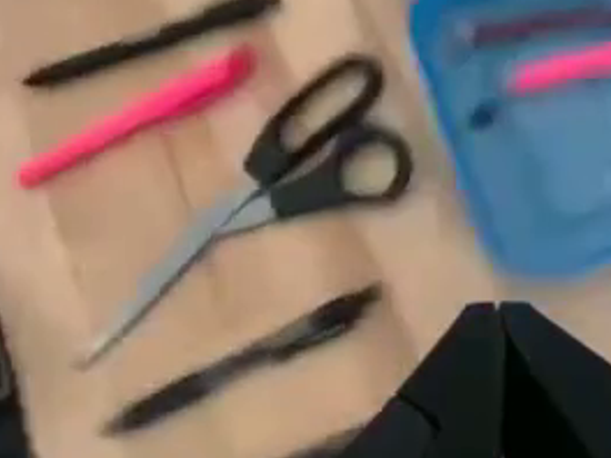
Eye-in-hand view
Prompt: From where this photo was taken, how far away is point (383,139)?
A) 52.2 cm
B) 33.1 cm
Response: B)

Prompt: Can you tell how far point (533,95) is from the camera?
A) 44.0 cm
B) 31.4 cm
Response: B)

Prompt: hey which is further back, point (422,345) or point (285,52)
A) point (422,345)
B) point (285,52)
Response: B)

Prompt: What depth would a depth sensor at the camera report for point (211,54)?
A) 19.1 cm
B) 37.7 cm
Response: B)

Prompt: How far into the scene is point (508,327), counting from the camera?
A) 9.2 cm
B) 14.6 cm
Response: A)

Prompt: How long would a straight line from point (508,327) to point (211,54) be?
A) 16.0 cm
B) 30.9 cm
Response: B)

